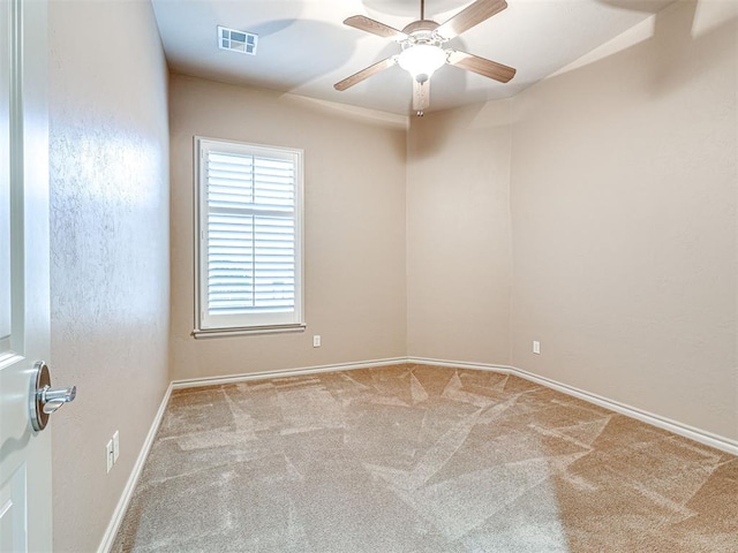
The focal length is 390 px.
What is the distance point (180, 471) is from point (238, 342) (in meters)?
1.79

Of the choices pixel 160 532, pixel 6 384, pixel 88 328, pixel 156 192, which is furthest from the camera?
pixel 156 192

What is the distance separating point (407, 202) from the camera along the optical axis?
472 cm

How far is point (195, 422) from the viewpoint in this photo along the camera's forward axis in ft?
9.57

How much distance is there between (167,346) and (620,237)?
3.93 m

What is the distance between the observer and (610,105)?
3.21 metres

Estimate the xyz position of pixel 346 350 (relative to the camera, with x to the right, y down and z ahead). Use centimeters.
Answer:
(-25, 84, 443)

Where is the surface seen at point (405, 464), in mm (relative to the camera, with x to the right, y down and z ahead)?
(213, 1106, 2297)

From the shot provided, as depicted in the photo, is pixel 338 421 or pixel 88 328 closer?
pixel 88 328

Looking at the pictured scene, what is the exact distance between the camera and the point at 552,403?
3348 millimetres

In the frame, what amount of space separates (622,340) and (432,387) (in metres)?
1.65

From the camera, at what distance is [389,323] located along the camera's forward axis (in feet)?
15.3

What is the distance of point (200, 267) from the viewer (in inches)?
148

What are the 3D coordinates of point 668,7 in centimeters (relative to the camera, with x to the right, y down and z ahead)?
(212, -191, 277)

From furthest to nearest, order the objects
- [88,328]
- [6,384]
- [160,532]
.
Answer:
[160,532], [88,328], [6,384]

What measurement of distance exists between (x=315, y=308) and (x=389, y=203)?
4.96 ft

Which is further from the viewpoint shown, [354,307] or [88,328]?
[354,307]

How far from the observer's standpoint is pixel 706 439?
2564 millimetres

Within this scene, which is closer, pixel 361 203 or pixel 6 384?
pixel 6 384

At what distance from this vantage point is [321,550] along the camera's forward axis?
63.6 inches

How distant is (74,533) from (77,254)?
918 millimetres

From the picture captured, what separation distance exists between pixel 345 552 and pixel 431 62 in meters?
2.72

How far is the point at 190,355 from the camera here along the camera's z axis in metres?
3.76
